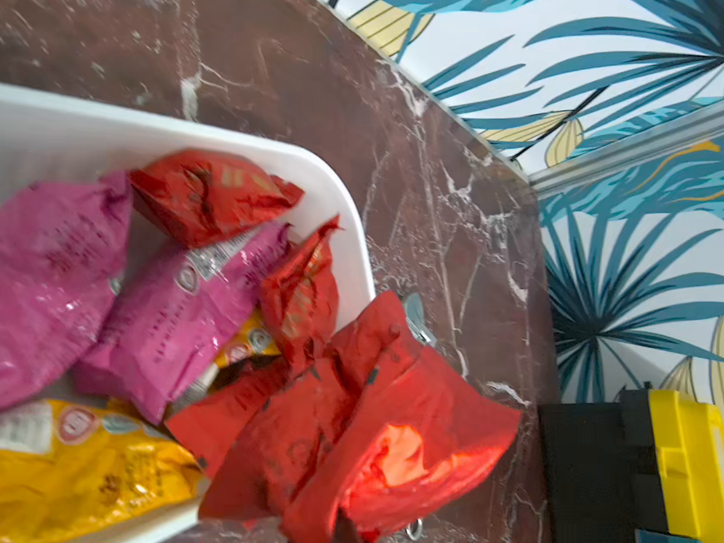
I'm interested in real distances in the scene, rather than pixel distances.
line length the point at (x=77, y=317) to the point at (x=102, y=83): 5.5 inches
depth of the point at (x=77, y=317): 6.5 inches
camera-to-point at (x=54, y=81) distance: 8.3 inches
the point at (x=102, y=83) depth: 9.0 inches
